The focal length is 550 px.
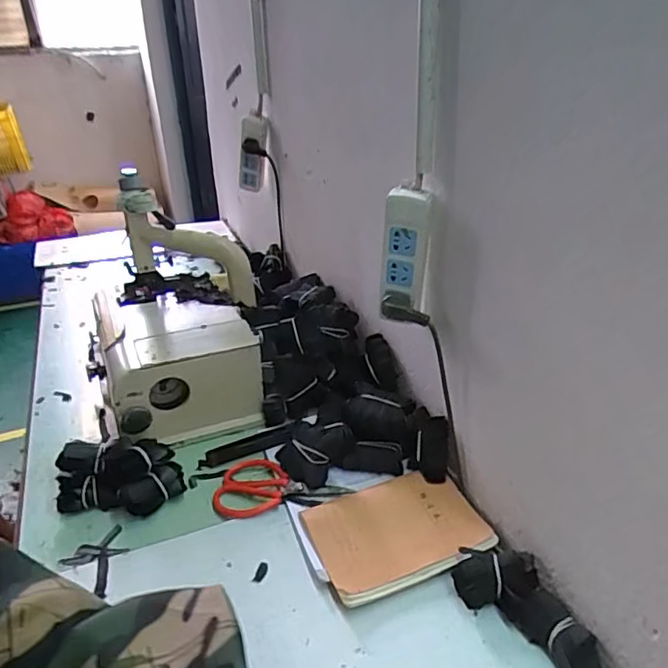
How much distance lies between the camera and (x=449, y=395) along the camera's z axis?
27.66 inches

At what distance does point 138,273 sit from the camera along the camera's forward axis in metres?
0.967

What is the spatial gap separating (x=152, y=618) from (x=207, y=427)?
0.560 meters

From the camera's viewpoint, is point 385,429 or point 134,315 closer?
point 385,429

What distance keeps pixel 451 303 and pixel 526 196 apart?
0.151 meters

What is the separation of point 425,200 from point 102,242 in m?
1.099

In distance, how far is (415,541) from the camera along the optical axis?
2.178ft

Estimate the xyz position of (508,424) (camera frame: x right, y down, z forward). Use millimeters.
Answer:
(198, 103, 627)

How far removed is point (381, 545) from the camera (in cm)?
65.9

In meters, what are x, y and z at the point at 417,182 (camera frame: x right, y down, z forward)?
(0.096, -0.174, 0.634)

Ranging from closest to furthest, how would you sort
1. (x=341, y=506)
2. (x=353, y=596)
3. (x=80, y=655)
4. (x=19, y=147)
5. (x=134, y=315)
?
1. (x=80, y=655)
2. (x=353, y=596)
3. (x=341, y=506)
4. (x=134, y=315)
5. (x=19, y=147)

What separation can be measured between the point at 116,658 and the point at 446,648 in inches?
15.55

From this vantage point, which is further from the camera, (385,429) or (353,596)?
(385,429)

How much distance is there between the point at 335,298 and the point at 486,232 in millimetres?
394

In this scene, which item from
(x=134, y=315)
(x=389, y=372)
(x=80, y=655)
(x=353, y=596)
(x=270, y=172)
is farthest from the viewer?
(x=270, y=172)

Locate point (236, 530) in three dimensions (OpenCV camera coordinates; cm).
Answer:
(-12.3, 24.9, 69.9)

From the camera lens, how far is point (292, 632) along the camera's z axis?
58.2cm

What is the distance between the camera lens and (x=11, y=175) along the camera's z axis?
243.4 cm

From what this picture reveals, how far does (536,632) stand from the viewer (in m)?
0.569

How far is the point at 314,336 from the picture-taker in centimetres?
89.4

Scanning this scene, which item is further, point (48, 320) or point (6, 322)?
point (6, 322)

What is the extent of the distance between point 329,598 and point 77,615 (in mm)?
374

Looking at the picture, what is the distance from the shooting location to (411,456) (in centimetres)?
76.5
